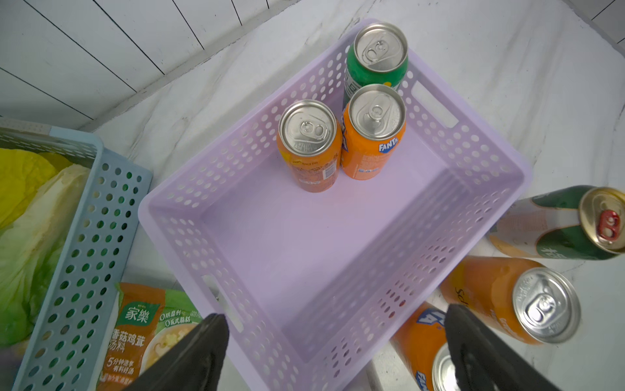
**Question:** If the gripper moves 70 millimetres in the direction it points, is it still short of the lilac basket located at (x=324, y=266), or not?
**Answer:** yes

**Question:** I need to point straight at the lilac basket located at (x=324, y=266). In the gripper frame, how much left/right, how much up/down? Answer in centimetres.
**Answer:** right: 0.1 centimetres, down: 11.7 centimetres

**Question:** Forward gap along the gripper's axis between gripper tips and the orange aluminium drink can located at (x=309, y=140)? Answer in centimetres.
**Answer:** 13.8 centimetres

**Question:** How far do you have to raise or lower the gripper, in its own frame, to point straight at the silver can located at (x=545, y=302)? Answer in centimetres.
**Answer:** down: 6.2 centimetres

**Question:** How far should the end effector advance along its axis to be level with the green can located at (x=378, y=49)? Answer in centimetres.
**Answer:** 19.3 centimetres

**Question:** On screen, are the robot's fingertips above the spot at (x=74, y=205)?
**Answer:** no

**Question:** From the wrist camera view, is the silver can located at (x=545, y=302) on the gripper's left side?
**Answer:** no

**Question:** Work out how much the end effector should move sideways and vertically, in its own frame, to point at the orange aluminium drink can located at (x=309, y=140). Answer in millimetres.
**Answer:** left: 13 millimetres, up: 40 millimetres

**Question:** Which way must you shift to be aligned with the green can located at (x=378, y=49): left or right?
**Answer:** right

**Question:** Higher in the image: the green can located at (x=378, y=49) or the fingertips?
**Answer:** the green can located at (x=378, y=49)

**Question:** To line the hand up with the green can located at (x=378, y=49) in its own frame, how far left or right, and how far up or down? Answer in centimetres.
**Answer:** right: 5.4 centimetres, up: 11.1 centimetres

